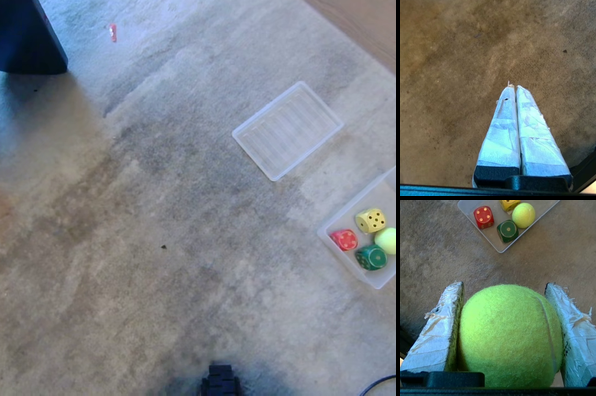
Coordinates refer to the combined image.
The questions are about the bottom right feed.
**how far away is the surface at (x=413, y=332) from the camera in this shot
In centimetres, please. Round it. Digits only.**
57

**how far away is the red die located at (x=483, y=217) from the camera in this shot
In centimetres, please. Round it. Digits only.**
49

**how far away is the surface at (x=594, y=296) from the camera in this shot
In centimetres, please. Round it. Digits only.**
58

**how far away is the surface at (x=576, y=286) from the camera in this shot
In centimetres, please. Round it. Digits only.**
57

